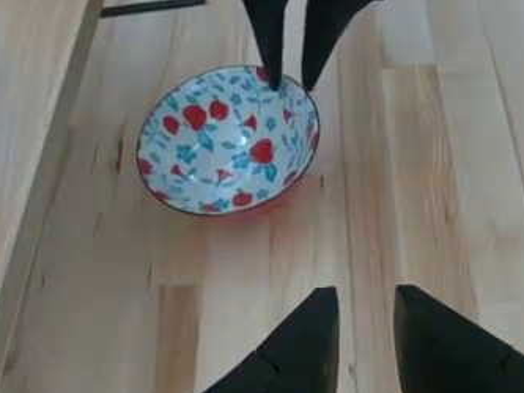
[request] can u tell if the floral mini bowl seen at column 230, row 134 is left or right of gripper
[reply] Left.
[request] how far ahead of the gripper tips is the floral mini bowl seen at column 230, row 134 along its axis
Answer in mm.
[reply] 280 millimetres.
